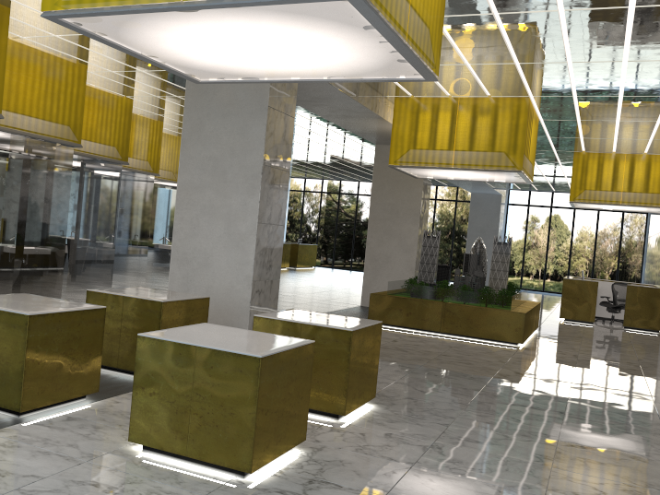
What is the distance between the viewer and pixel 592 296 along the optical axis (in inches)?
1181

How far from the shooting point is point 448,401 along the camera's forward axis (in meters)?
12.4

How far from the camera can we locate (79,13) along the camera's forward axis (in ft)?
22.9

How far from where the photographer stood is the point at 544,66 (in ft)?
55.1

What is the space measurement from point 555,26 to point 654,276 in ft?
90.1

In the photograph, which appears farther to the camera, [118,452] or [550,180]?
[550,180]

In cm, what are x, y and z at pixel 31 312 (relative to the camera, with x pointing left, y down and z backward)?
(314, 71, -798)

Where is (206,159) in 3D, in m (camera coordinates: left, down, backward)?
(2.16, -1.55, -13.88)

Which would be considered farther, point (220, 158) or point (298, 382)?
point (220, 158)

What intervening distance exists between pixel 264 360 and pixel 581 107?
16.1 m

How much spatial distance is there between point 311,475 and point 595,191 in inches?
968

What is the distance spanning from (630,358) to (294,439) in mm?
14832

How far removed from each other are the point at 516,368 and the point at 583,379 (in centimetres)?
114

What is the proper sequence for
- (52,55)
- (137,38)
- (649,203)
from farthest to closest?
1. (649,203)
2. (52,55)
3. (137,38)

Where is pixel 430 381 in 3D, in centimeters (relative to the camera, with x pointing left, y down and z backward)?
(-156, 221, -1397)

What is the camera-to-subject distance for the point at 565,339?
2379 cm

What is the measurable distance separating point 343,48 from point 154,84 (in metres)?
13.7

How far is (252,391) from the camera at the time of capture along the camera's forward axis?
7.09 metres

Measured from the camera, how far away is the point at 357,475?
26.0ft

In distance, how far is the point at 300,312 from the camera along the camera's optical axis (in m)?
11.2

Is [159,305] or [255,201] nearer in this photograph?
[159,305]

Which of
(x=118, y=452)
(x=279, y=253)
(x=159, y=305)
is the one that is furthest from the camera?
(x=279, y=253)

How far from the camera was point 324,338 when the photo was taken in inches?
395
